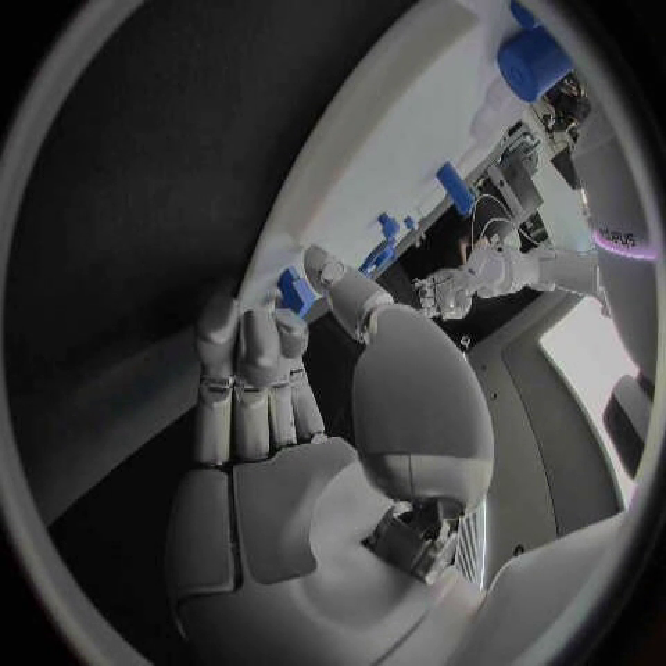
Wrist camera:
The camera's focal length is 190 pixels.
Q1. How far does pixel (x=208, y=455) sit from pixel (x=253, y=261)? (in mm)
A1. Close to 80 millimetres.

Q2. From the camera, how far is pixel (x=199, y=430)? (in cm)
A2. Roughly 6.9 centimetres from the viewpoint.

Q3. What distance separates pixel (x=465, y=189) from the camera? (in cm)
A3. Its depth is about 11.1 centimetres.

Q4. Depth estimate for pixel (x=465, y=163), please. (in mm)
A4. 175 millimetres.

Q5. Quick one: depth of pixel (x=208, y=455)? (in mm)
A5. 67 millimetres.

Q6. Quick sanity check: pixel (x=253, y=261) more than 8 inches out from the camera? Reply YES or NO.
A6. NO

